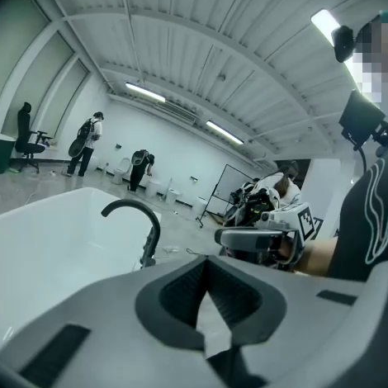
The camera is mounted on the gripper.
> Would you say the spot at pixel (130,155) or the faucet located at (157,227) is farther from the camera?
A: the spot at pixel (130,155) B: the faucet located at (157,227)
A
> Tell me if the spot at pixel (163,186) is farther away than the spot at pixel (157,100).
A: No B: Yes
B
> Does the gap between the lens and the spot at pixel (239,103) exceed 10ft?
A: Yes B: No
B
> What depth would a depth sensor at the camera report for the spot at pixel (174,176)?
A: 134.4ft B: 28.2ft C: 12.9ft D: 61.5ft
C
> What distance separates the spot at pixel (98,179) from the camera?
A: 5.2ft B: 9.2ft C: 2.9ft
B
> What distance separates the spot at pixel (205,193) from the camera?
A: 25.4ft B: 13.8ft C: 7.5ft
B
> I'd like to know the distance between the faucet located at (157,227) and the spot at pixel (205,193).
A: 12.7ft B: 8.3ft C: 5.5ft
A
